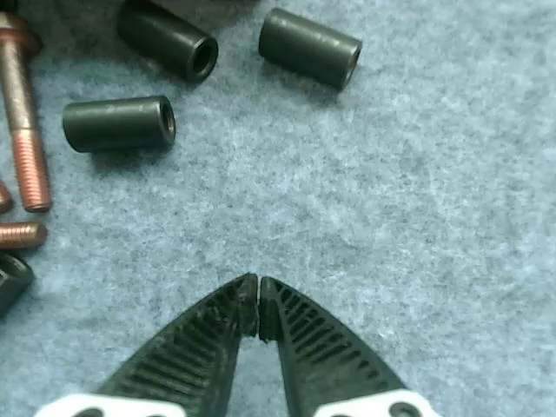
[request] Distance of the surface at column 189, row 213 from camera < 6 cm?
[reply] no
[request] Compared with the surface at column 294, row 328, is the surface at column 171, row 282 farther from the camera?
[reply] yes
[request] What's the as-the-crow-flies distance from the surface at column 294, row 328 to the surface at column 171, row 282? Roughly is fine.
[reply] 6 cm
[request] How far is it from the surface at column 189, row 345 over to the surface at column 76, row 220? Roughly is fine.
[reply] 8 cm
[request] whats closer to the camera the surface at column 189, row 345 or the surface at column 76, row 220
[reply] the surface at column 189, row 345
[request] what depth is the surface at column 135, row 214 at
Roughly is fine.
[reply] 14 cm
